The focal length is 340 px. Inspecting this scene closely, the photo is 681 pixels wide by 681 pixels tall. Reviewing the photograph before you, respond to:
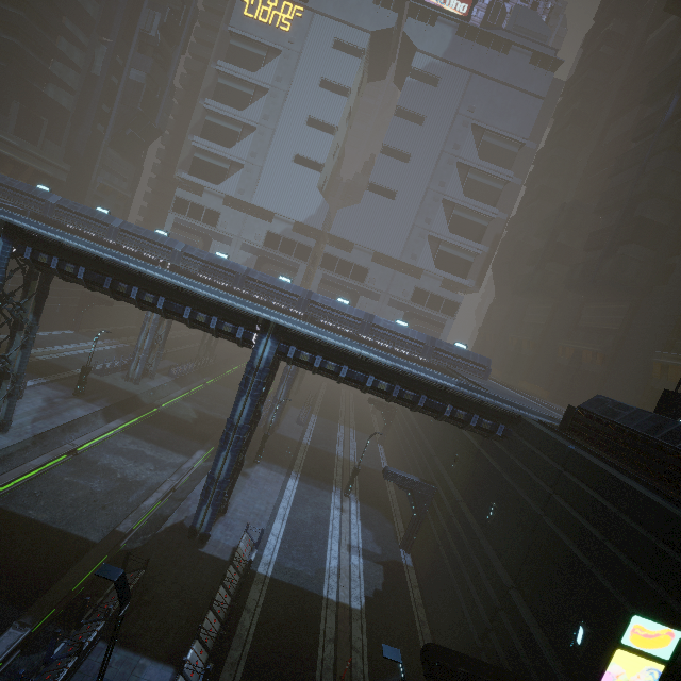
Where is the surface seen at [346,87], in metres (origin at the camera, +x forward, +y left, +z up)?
(53.22, -0.91, 39.50)

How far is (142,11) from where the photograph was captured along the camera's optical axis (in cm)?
4778

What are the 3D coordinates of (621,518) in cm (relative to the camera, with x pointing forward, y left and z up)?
(986, -815, -516)

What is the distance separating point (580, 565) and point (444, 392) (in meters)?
7.58

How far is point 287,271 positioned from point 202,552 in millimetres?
44543

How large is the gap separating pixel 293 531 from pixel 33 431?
17034 mm

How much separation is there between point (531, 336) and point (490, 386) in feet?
78.0

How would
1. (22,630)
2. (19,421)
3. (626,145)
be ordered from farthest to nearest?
(626,145) → (19,421) → (22,630)

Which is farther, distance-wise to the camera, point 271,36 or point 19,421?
point 271,36

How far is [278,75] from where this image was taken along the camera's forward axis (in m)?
53.1

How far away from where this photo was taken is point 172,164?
69438mm

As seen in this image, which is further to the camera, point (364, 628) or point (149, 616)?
point (364, 628)

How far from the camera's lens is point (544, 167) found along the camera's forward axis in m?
54.0

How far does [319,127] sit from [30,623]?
61.0 meters

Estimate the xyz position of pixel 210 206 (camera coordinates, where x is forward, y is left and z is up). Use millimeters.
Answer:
(55062, 21079, 21595)

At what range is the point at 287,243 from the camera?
5550 cm

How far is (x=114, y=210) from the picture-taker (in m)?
55.7

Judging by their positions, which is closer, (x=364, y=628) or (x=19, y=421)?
(x=364, y=628)

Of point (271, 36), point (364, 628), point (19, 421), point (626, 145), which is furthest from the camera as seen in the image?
point (271, 36)

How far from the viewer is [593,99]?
52.1 m

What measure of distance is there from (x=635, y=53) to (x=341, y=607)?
71688 mm

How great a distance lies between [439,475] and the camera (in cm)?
2259

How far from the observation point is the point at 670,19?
1676 inches
